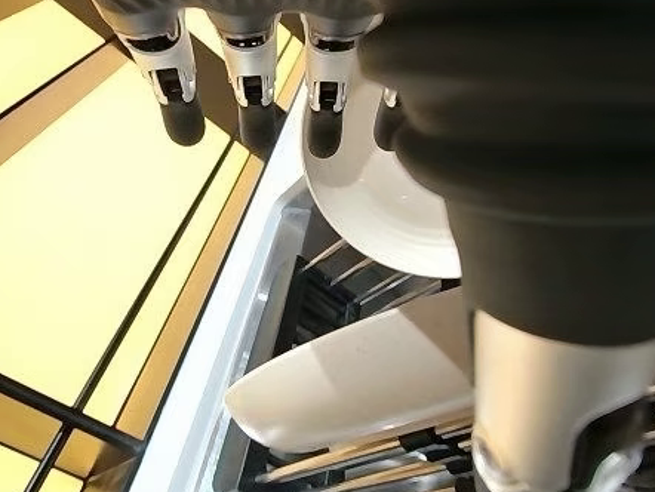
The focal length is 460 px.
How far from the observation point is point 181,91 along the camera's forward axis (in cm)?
14.6

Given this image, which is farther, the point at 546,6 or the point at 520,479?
the point at 520,479

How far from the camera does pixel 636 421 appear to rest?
0.275 feet

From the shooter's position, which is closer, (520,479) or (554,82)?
(554,82)

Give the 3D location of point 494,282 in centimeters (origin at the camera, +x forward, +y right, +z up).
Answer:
(7.1, 2.4, -0.5)

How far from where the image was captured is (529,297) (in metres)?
0.068

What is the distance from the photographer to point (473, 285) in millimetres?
75

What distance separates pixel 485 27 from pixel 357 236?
12.25 inches

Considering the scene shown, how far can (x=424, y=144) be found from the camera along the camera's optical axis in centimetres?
6.5

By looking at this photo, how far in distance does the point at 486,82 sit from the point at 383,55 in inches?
0.53

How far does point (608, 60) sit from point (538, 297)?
3.1 centimetres

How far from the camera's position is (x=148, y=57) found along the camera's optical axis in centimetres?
12.7

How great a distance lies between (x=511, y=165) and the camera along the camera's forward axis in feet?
0.194

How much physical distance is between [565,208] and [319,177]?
0.316 metres

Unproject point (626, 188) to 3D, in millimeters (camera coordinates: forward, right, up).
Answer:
(56, 34, 7)

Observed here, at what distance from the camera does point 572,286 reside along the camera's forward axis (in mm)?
65

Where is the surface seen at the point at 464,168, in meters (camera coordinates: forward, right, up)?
(0.062, 0.018, 0.010)

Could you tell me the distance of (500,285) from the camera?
0.230 ft
